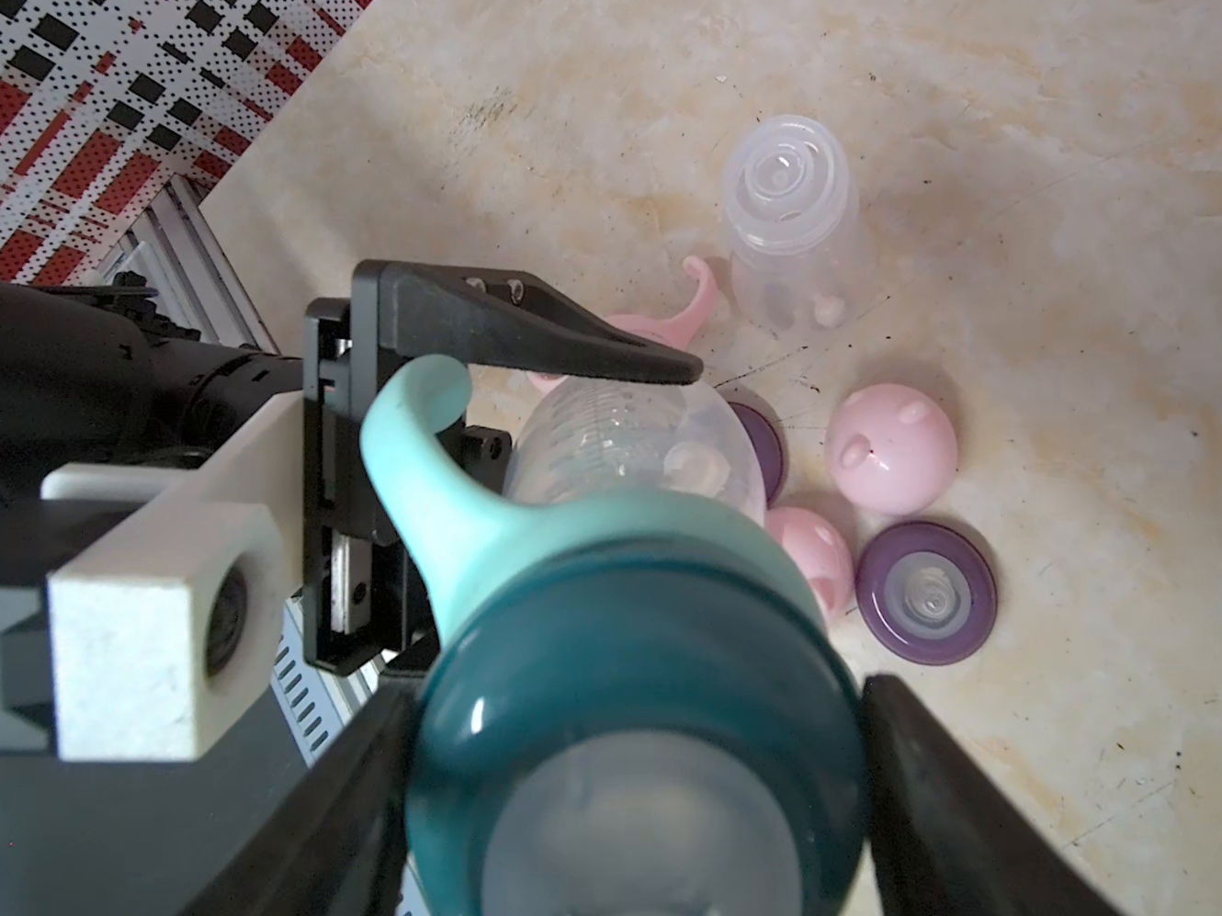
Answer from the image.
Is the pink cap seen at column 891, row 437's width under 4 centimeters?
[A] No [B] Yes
A
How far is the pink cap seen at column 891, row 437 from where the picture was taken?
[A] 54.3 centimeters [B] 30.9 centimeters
B
